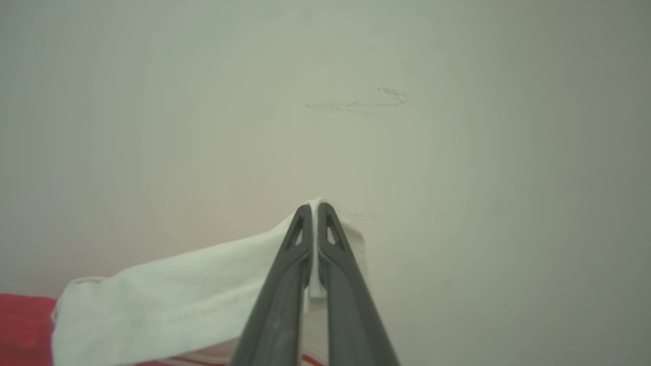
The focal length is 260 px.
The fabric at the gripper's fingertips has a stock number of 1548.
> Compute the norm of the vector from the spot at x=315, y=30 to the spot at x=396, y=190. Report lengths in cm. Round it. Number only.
18
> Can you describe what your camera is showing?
Two dark gripper fingers are at a piece of white fabric, with some red material at the lower left and a pale, lightly marked surface behind.
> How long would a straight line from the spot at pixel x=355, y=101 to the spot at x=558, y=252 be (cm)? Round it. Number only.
26
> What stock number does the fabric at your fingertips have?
1548.
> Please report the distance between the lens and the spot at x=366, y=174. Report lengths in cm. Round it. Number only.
27
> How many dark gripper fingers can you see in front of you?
Two.
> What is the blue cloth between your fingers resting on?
The cloth at your fingers is white, not blue, and it lies against a pale, plain surface.
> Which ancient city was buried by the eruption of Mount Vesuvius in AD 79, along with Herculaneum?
Pompeii.
